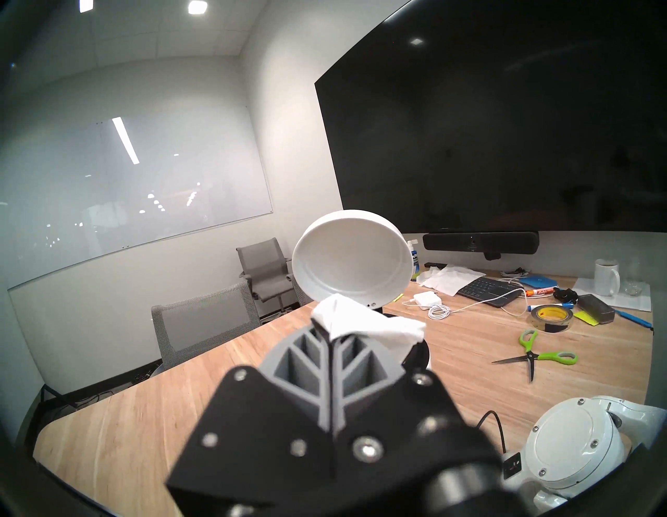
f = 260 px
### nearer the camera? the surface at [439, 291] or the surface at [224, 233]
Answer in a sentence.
Comparing the surface at [439, 291] and the surface at [224, 233], the smaller distance from the camera belongs to the surface at [439, 291].

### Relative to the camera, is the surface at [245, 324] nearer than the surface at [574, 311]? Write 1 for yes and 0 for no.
0

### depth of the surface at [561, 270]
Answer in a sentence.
The distance from the camera to the surface at [561, 270] is 817 millimeters.

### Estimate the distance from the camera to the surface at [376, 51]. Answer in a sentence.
Seen from the camera, the surface at [376, 51] lies at a depth of 1017 millimeters.

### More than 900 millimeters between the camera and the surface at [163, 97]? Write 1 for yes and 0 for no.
1

